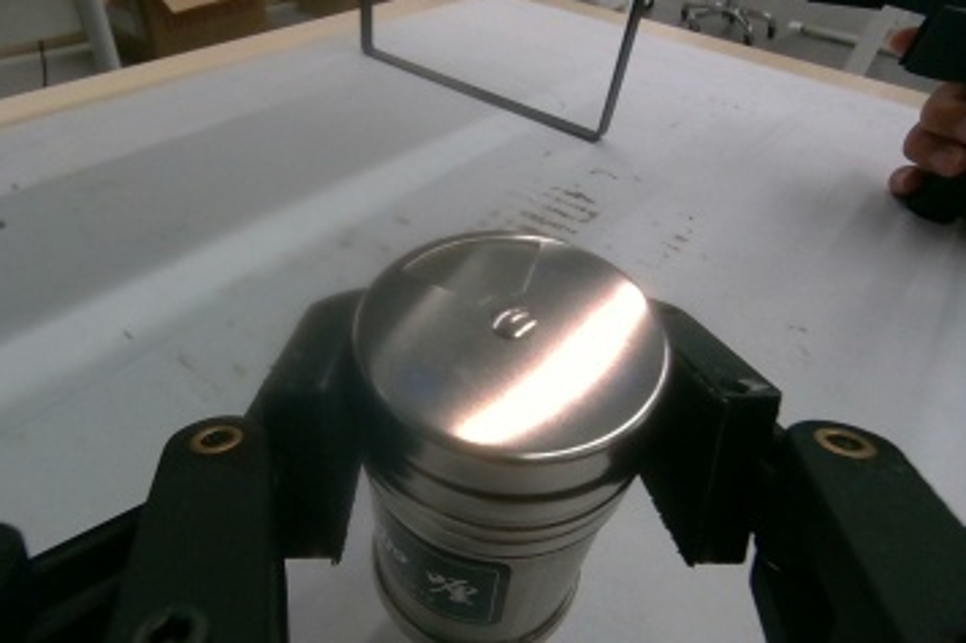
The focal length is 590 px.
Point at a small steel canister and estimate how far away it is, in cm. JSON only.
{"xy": [508, 343], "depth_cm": 6.5}
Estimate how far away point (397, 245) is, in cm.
26.2
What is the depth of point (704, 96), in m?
0.42
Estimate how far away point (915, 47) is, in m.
0.23
